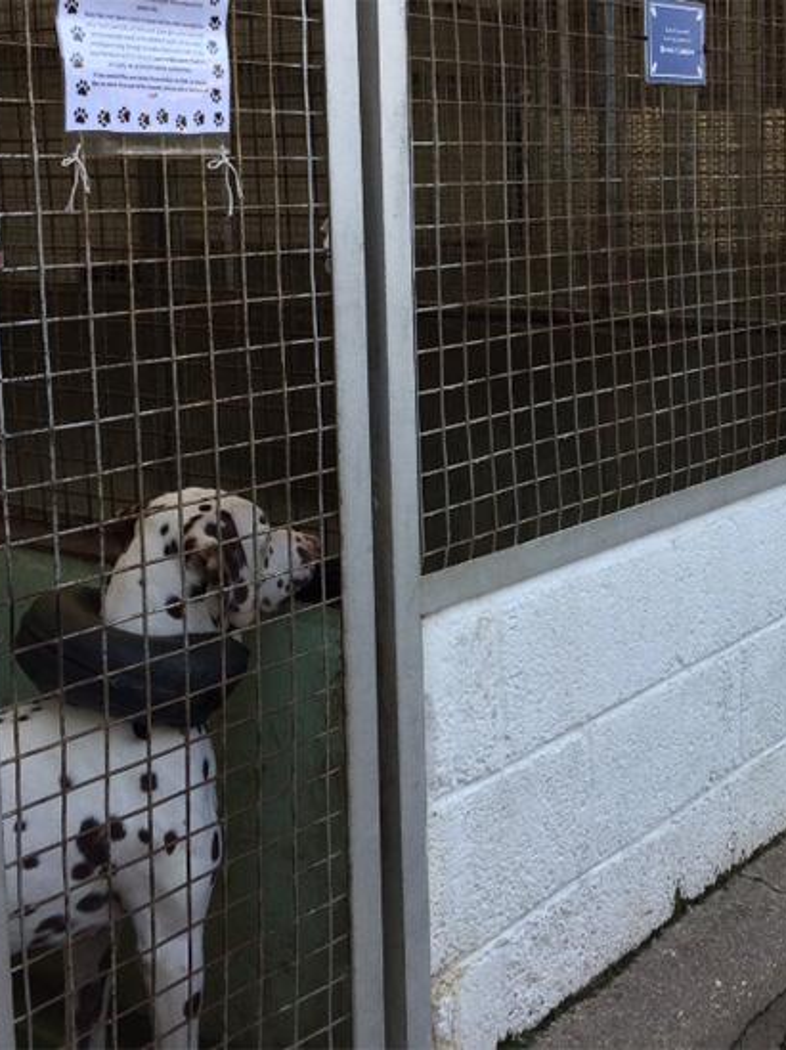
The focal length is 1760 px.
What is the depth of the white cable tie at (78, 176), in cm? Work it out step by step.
Endpoints: (74, 142), (78, 208)
True size ≈ 9.5 cm
Size in pixels = sqrt((78 - 74)^2 + (208 - 142)^2) = 66 px
Depth = focal length * true size / size in pixels = 1760 * 9.5 / 66 = 253.3 cm
